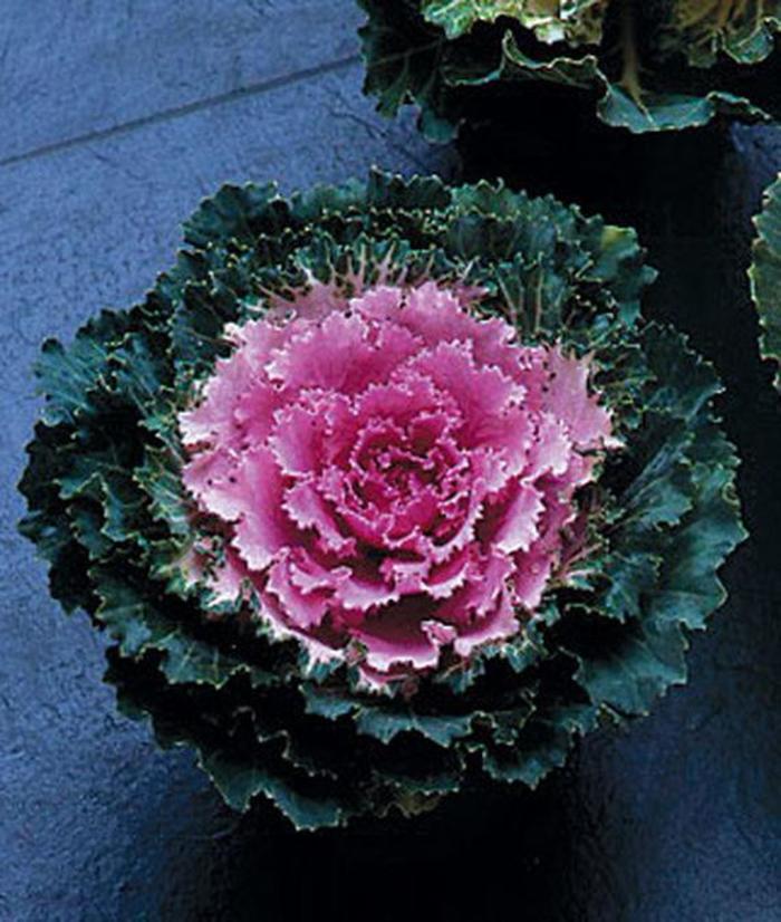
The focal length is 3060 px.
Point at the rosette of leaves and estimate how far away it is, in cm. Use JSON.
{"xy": [271, 674], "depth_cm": 121.2}
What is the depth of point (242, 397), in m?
1.252
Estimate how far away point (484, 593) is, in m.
1.219
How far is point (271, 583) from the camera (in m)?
1.218
